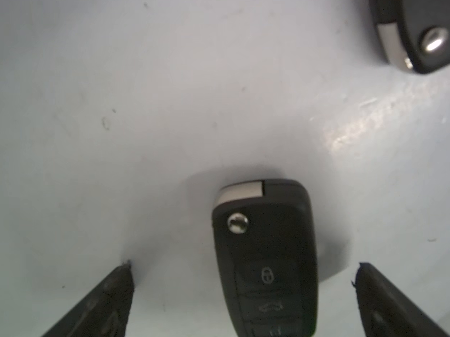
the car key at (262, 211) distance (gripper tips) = 37 millimeters.
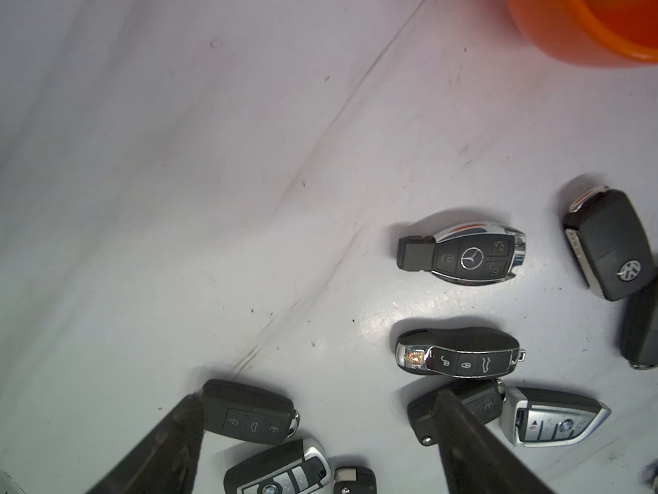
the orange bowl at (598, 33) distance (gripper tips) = 151 millimeters.
